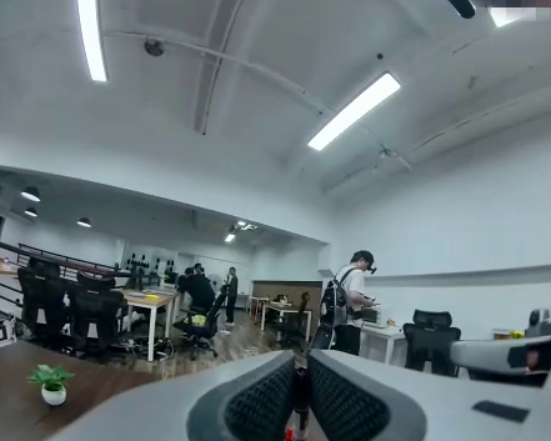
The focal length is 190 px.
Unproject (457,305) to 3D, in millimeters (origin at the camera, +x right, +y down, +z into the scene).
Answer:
(2031, 875, 1377)

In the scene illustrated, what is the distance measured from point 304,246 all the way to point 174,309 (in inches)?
130.73

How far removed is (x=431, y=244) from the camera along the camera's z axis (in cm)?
185.6

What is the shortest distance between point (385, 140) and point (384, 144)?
374 millimetres

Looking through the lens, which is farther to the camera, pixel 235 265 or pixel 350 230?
pixel 235 265

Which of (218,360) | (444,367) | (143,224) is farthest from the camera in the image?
(143,224)

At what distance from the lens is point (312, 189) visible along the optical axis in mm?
3641

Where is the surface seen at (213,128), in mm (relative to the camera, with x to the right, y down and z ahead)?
(-1031, -1533, 2983)

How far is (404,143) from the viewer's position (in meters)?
2.288

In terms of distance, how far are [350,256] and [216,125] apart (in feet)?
10.254

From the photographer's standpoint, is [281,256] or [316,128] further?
[281,256]

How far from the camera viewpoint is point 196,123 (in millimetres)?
2842

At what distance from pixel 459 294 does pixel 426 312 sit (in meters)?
0.841

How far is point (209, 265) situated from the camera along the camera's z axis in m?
4.852

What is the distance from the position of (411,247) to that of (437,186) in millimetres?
902

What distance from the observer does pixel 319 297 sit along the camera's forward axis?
369.3 cm

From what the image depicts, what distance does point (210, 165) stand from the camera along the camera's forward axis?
295.8 cm

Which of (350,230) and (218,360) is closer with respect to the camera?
(218,360)

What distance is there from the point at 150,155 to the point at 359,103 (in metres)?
2.821

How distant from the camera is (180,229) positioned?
186.63 inches

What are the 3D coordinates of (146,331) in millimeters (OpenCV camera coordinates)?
(-2341, 1847, 2645)

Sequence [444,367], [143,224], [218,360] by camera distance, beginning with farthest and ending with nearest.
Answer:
[143,224], [218,360], [444,367]

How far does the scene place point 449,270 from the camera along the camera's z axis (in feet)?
5.130
